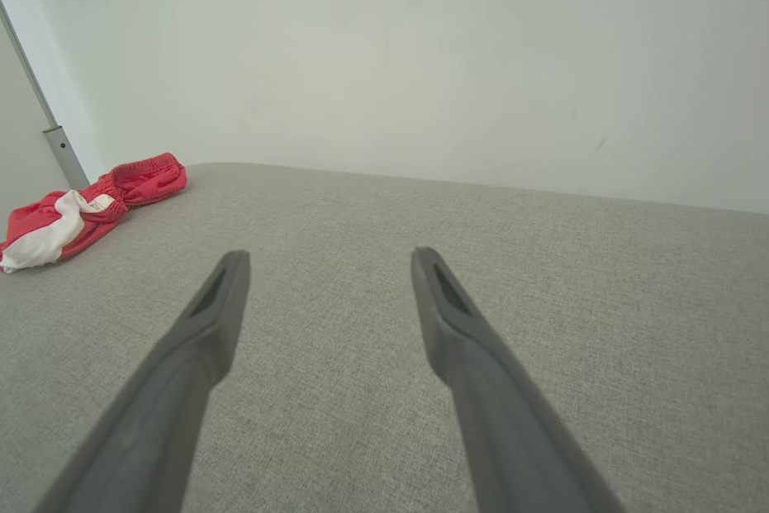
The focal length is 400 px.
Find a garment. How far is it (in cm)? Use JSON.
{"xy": [55, 225], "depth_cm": 38.9}
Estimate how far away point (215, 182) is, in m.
0.52
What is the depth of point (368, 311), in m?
0.25
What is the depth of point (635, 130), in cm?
44.5
